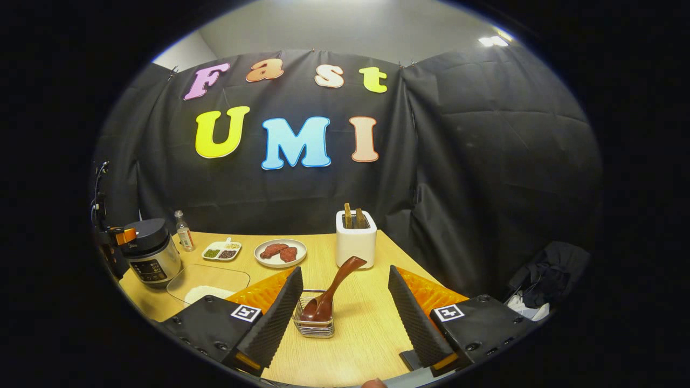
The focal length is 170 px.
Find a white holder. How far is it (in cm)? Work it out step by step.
Position in the image: (356, 240)
Endpoints: (336, 239), (375, 239)
Size in pixels = 375 - 336 = 39 px
Actual size ~ 11.5 cm
Distance from the camera = focal length * actual size / size in pixels = 170 * 11.5 / 39 = 50.1 cm
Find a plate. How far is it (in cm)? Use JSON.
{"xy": [274, 262], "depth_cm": 53.7}
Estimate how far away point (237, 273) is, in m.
0.44
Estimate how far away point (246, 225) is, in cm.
80.5
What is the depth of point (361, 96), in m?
0.90
